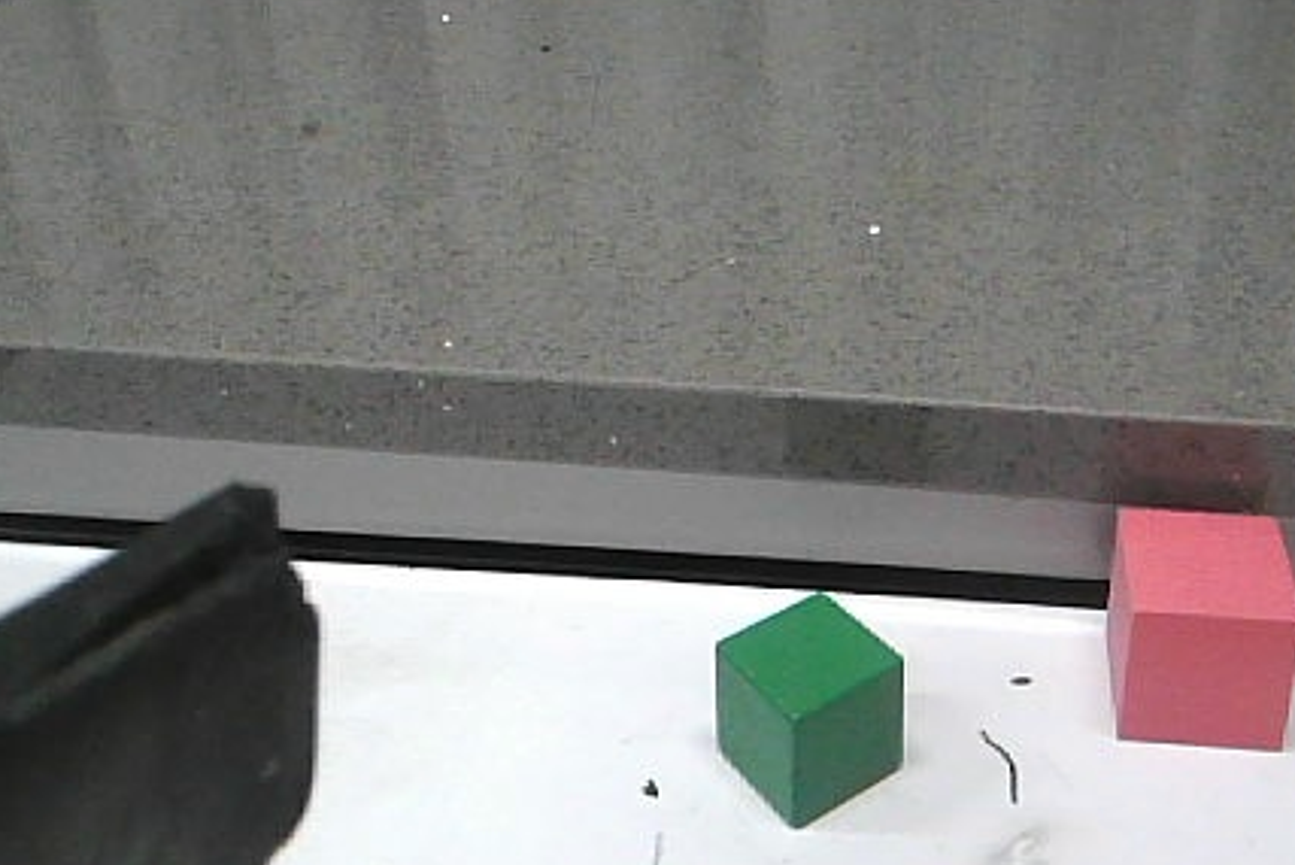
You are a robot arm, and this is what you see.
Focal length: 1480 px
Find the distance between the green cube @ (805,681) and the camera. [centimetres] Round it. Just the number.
50
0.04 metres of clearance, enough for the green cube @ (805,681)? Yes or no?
No
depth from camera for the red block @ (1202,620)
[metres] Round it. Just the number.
0.52
